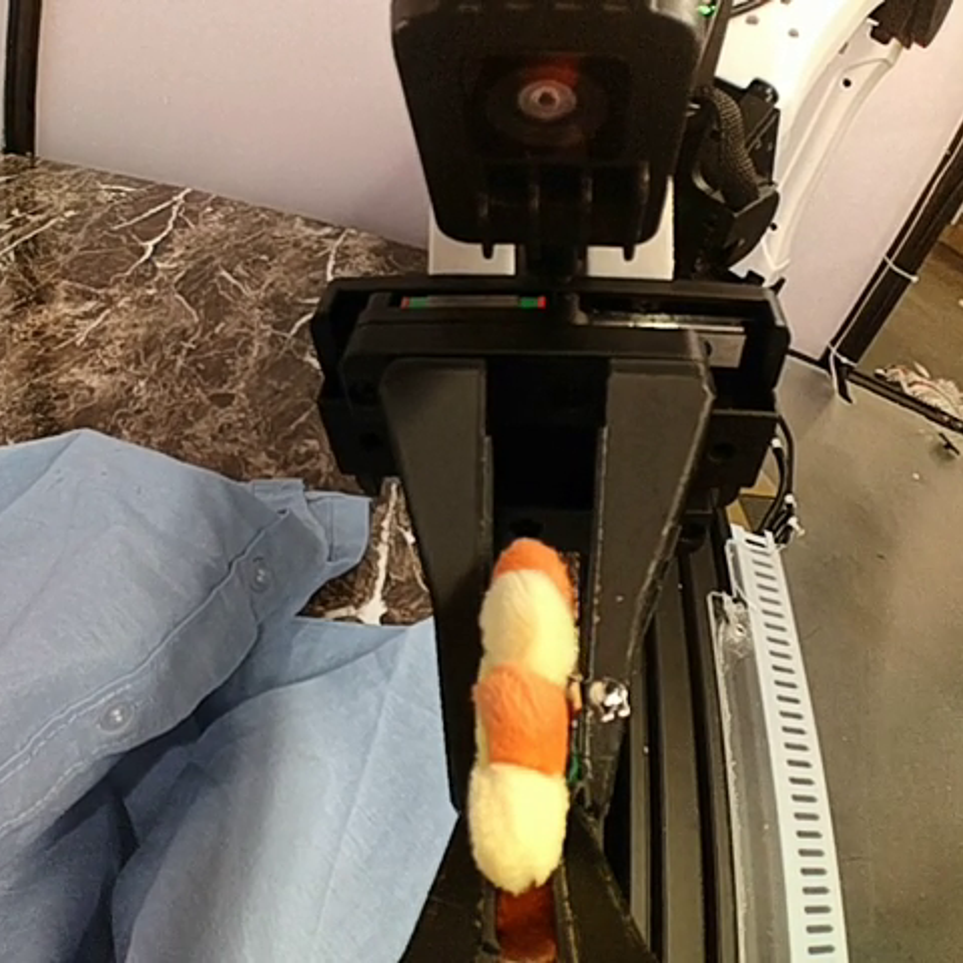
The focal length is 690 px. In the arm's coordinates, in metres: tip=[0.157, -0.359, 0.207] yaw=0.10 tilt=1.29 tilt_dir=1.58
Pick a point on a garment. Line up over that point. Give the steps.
Garment: pixel (121, 681)
Where the gripper would land: (507, 843)
Offset right in the picture ≈ -0.090 m
Offset up in the picture ≈ 0.058 m
Picture right, in the arm's axes = (cos(yaw), sin(yaw)) = (cos(0.10), sin(0.10)) = (0.995, 0.100)
Picture up, in the arm's axes = (-sin(yaw), cos(yaw)) = (-0.100, 0.995)
Move = offset right * picture right + offset up * picture up = -0.090 * (0.995, 0.100) + 0.058 * (-0.100, 0.995) = (-0.095, 0.049) m
New position = tip + move = (0.157, -0.359) + (-0.095, 0.049) = (0.062, -0.310) m
Distance to move = sqrt((-0.095)^2 + 0.049^2) = 0.107 m
Lined up to begin with (within 0.02 m)? 0.107 >= 0.02, so no
